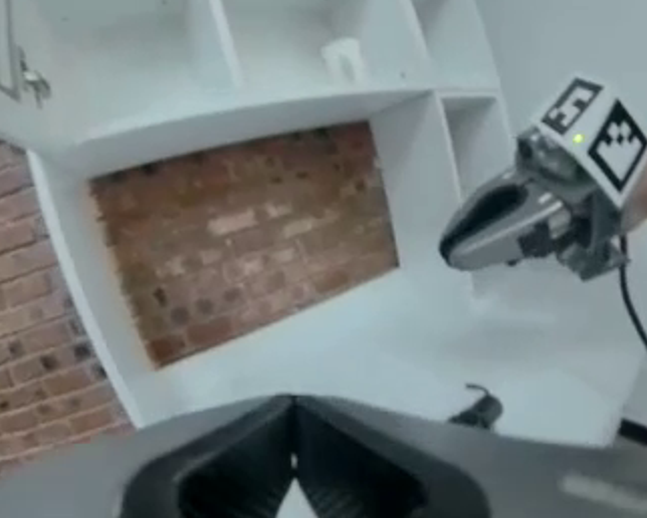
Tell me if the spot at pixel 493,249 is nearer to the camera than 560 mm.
yes
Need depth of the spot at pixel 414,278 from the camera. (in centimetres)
The camera is 86 cm from the spot at pixel 414,278.
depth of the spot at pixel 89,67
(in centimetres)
The camera is 43 cm from the spot at pixel 89,67.
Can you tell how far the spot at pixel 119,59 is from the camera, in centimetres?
Looks like 46 cm.
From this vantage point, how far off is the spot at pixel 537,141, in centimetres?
23 cm from the camera.
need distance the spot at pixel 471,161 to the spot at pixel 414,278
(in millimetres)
It comes to 391 mm.
